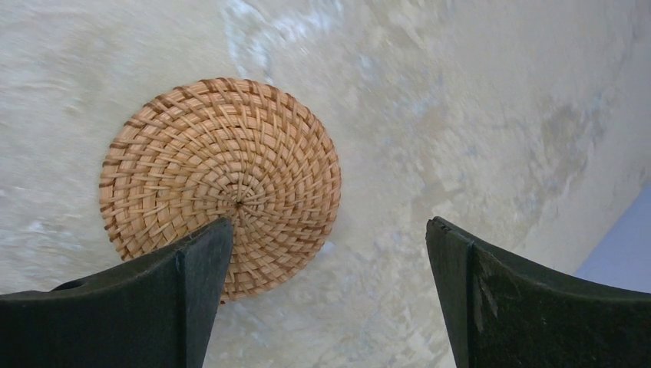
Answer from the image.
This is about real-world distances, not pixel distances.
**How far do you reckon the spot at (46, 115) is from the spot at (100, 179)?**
Roughly 28mm

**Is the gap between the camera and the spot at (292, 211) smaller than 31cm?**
Yes

